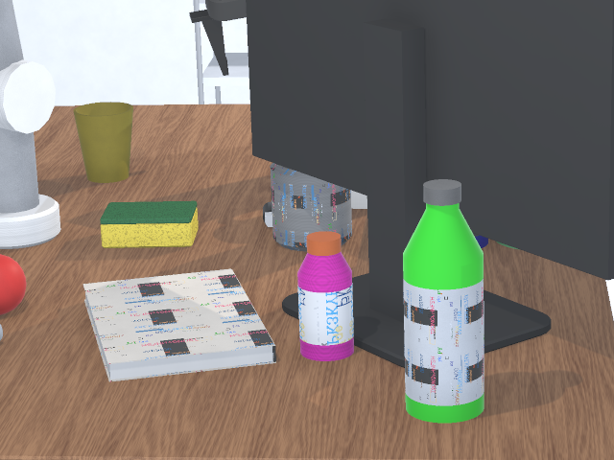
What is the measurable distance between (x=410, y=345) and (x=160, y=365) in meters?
0.241

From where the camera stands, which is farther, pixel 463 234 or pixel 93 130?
pixel 93 130

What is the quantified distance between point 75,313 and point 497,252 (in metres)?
0.441

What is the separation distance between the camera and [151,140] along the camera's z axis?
7.681 feet

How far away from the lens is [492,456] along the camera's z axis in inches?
54.86

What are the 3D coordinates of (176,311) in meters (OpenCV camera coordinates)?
(-0.121, 0.076, 1.674)

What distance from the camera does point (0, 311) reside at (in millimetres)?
1715

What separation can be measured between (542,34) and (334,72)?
29.6 cm

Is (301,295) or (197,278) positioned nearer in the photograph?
(301,295)

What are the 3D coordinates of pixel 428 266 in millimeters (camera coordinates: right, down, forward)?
(95, 29, 1419)

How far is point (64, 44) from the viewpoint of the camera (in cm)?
482.1

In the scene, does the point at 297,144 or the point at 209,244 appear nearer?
the point at 297,144

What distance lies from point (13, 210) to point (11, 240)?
3.4 centimetres

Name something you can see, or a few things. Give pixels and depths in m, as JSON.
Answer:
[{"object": "sponge", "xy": [149, 224], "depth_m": 1.907}, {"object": "cup", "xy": [106, 140], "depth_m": 2.135}]

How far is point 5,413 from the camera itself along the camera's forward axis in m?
1.505

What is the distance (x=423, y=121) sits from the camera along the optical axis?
160.0 centimetres

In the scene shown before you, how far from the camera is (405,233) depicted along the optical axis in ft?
5.309

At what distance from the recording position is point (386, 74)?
159.3cm
